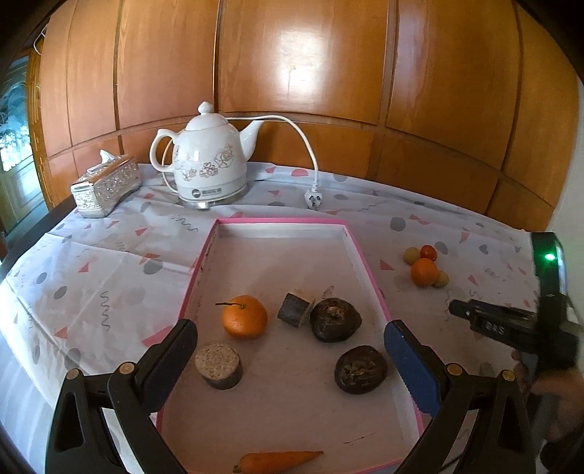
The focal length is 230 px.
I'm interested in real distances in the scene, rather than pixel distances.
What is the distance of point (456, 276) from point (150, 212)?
1.824ft

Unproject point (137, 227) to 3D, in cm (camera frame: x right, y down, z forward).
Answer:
(-27.8, -4.9, 33.9)

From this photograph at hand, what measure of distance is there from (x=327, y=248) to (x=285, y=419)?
22.0cm

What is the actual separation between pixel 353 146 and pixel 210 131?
0.31 m

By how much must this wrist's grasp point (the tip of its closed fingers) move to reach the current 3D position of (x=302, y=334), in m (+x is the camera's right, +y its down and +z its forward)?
(0.012, 0.041, 0.071)

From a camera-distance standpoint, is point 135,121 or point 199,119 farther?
point 135,121

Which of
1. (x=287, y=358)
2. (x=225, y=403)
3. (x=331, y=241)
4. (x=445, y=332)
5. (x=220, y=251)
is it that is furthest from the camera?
(x=331, y=241)

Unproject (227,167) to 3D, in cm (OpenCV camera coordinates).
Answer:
(-10.9, -15.3, 36.5)

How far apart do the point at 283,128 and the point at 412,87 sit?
0.32 m

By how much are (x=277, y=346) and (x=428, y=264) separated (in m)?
0.21

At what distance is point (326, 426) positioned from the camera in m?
0.13

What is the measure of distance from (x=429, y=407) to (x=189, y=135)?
44.3cm

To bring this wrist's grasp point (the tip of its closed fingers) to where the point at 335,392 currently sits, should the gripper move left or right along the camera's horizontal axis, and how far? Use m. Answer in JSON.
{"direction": "right", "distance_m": 0.038}

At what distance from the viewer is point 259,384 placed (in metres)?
0.16

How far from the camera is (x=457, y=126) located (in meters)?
0.35

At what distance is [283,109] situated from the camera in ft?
1.38

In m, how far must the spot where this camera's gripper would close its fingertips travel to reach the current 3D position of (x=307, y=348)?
0.08

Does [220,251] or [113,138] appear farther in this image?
[113,138]

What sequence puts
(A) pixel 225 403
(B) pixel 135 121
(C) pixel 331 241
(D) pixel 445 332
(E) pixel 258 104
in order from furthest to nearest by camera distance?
(B) pixel 135 121
(E) pixel 258 104
(C) pixel 331 241
(D) pixel 445 332
(A) pixel 225 403

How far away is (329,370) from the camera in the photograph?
6.82 inches

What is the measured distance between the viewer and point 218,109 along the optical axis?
0.44 m

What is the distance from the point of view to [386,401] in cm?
14.7

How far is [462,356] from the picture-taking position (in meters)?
0.18

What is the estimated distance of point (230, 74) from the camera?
1.236 feet

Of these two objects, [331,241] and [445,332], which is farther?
[331,241]

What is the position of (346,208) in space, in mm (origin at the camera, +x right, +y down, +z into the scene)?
(107, -86, 413)

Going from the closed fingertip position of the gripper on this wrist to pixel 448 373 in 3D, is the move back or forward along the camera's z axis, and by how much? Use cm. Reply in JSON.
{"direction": "back", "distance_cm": 7.2}
